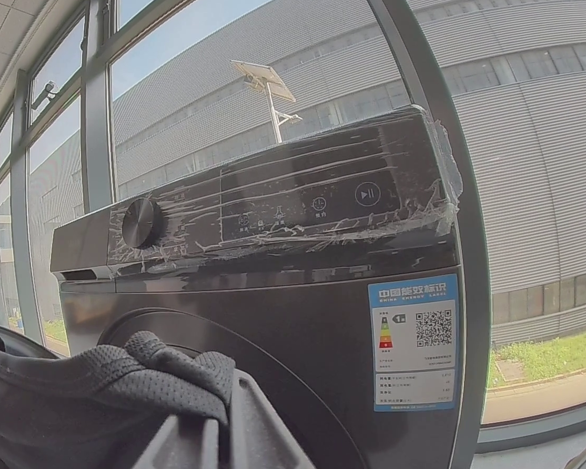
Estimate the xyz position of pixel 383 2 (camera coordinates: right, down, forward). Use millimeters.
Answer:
(307, -658, 654)

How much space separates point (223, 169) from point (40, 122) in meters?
2.523

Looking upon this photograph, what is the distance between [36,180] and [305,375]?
264.6cm

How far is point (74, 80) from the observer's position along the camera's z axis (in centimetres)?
132.6

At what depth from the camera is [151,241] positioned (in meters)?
0.270

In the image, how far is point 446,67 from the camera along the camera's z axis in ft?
2.285

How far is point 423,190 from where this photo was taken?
192mm

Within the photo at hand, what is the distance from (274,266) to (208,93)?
1.061 m

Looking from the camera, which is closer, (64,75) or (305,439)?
(305,439)

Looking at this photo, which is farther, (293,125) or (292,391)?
(293,125)

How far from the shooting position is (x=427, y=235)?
7.73 inches

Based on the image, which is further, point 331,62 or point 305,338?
point 331,62

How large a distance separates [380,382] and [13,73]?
3698 mm

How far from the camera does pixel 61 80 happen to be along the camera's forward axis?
144.5 centimetres

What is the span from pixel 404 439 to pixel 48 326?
2512 mm

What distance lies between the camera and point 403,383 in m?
0.206

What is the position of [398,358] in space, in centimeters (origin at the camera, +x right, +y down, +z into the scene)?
(8.6, 9.6, 20.7)

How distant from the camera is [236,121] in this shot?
3.230 ft

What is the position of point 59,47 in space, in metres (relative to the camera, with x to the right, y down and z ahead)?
(-1.961, -1.716, 1.519)

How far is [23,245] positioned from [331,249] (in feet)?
9.083

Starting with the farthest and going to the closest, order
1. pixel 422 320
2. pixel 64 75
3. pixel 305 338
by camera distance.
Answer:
pixel 64 75, pixel 305 338, pixel 422 320

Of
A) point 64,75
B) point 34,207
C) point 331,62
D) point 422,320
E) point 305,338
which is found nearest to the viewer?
point 422,320

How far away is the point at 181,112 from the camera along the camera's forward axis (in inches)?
42.43
